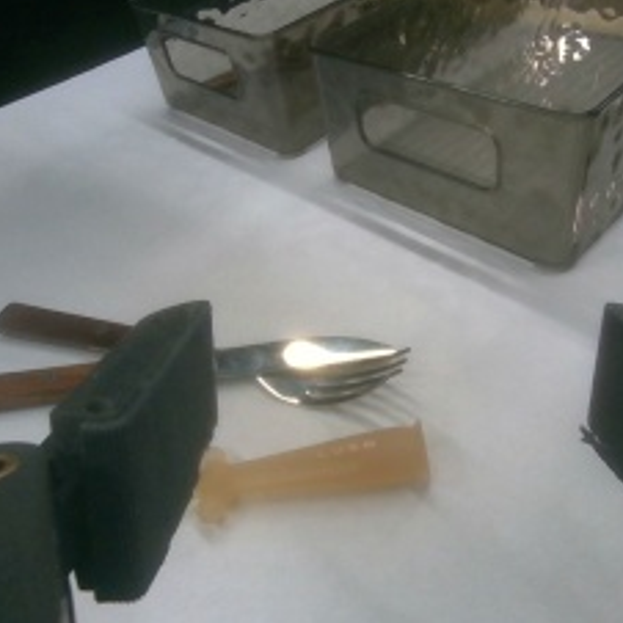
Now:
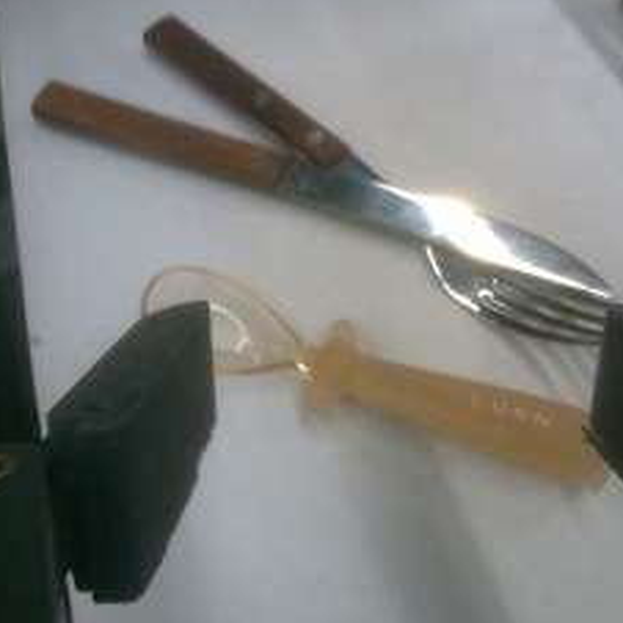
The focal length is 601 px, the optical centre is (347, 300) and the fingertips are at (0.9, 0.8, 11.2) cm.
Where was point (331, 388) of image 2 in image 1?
[218, 497]
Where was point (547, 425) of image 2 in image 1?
[374, 445]
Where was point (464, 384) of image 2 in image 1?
[310, 448]
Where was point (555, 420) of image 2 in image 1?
[379, 440]
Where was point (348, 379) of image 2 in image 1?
[229, 483]
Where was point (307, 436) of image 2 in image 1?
[213, 546]
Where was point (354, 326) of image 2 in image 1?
[220, 449]
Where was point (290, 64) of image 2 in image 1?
[116, 300]
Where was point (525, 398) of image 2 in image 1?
[354, 437]
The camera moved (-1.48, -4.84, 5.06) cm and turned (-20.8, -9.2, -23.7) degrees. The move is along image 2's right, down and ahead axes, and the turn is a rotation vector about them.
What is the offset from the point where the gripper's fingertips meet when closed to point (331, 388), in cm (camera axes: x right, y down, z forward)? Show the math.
Same point in image 1: (218, 497)
Lens distortion: small
Without the rotation = (218, 497) rotated by (20.8, 9.2, 23.7) degrees = (297, 231)
Disparity in y = 231 - 388 = -157 px
Pixels from centre = 231 - 300 = -69 px
Depth = (focal length × move down - pixels from centre × move ahead) / disparity = (601 × (-4.84) - (-69) × 5.06) / (-157) = (-2908.84 - (-349.14)) / (-157) = -2559.7 / (-157) = 16.3 cm
Right of the camera = (x - centre x) × depth / focal length = (331 - 347) × 16.3 / 601 = -0.4 cm
Down from the camera = (y - centre y) × depth / focal length = (388 - 300) × 16.3 / 601 = 2.4 cm
Offset = (right, down, depth) - fingertips = (-0.4, 2.4, 16.3) - (0.9, 0.8, 11.2) = (-1.3, 1.6, 5.1) cm
Between the fingers? no
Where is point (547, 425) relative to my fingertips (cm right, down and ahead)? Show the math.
Same point in image 1: (374, 445)
Lens distortion: small
Without the rotation = (374, 445) rotated by (20.8, 9.2, 23.7) degrees = (453, 249)
Disparity in y = 249 - 425 = -176 px
Pixels from centre = 249 - 300 = -51 px
Depth = (focal length × move down - pixels from centre × move ahead) / disparity = (601 × (-4.84) - (-51) × 5.06) / (-176) = (-2908.84 - (-258.06)) / (-176) = -2650.78 / (-176) = 15.1 cm
Right of the camera = (x - centre x) × depth / focal length = (547 - 347) × 15.1 / 601 = 5.0 cm
Down from the camera = (y - centre y) × depth / focal length = (425 - 300) × 15.1 / 601 = 3.1 cm
Offset = (right, down, depth) - fingertips = (5.0, 3.1, 15.1) - (0.9, 0.8, 11.2) = (4.1, 2.3, 3.9) cm
Between the fingers? no
